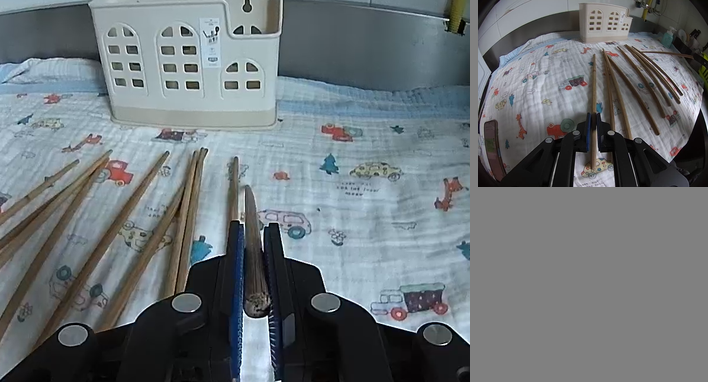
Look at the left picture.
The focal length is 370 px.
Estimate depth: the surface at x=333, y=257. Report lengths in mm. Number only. 259
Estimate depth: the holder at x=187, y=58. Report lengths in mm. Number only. 337
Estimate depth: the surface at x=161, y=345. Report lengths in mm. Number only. 68
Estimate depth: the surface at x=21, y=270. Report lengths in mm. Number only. 249
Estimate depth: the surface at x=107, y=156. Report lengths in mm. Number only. 348
